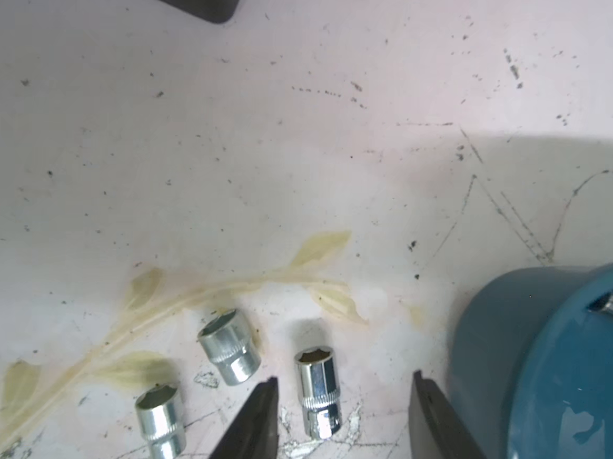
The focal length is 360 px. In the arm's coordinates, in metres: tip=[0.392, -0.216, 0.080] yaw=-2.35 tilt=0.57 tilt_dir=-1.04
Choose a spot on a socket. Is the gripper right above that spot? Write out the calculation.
Socket: pixel (318, 400)
Where the gripper would land: (322, 335)
Error right in the picture ≈ -0.003 m
Error up in the picture ≈ -0.020 m
Picture right, in the arm's axes = (cos(yaw), sin(yaw)) = (cos(-2.35), sin(-2.35)) = (-0.703, -0.711)
Picture up, in the arm's axes = (-sin(yaw), cos(yaw)) = (0.711, -0.703)
Move = error right · picture right + error up · picture up = -0.003 · (-0.703, -0.711) + (-0.020) · (0.711, -0.703) = (-0.012, 0.016) m
Goal = tip + move = (0.392, -0.216) + (-0.012, 0.016) = (0.380, -0.200) m
Length of the move = √((-0.012)² + 0.016²) = 0.02000 m
Lined up (within 0.02 m)? 0.02000 ≥ 0.02, so no
